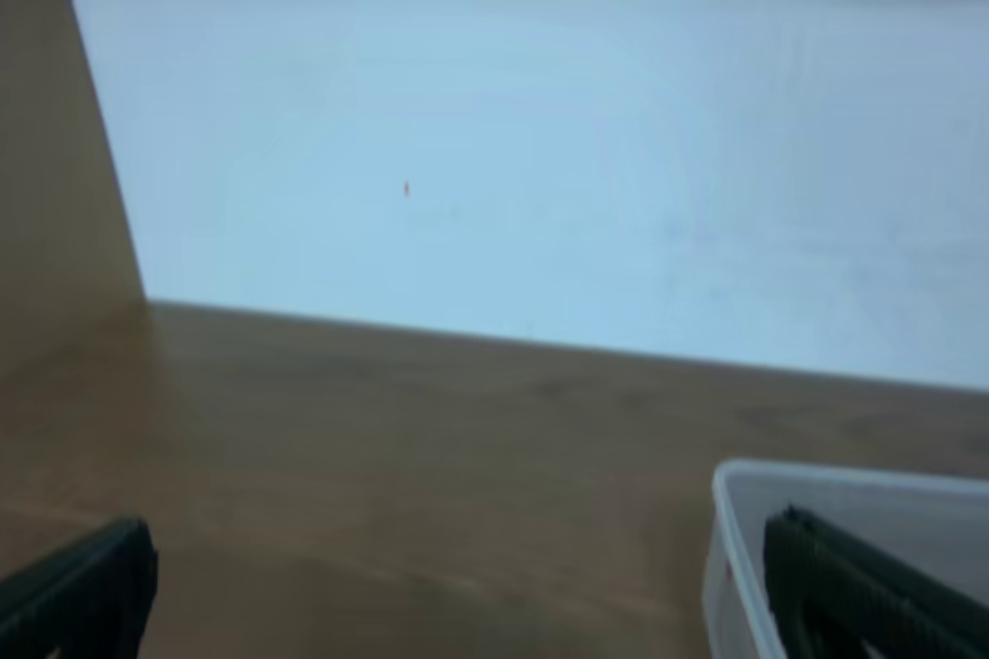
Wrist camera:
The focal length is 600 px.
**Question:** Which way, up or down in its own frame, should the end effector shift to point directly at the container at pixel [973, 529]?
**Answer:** down

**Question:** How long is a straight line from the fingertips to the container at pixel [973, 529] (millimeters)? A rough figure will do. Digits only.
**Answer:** 390

